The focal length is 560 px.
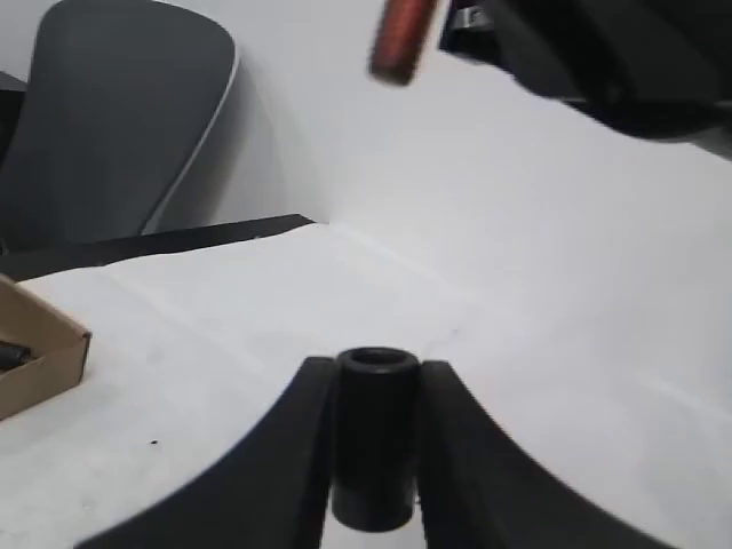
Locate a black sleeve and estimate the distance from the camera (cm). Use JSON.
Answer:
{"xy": [371, 446], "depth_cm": 10.5}

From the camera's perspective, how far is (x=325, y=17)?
0.835m

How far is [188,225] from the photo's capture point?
1077mm

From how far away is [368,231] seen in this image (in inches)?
34.06

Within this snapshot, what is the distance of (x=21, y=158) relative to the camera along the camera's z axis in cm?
104.8

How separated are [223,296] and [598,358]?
43.8 cm

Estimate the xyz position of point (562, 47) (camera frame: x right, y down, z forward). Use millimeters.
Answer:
(45, -47, 131)

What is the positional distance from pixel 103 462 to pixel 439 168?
1.853 ft

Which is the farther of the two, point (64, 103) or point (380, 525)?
point (64, 103)

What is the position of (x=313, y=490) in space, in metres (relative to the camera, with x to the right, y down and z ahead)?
(-0.008, 0.038, 0.091)

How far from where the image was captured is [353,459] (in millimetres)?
106

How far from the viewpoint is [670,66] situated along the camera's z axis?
0.118 meters

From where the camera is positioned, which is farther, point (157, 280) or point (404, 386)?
point (157, 280)

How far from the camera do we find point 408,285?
2.421 feet

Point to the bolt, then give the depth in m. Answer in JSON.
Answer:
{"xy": [402, 40], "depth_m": 0.089}

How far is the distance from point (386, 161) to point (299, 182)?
168 millimetres

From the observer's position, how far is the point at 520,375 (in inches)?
22.99

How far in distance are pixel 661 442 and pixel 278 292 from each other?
15.95 inches

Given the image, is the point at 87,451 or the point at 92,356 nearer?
the point at 87,451

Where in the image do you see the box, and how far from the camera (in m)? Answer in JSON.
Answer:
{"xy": [40, 344], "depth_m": 0.417}
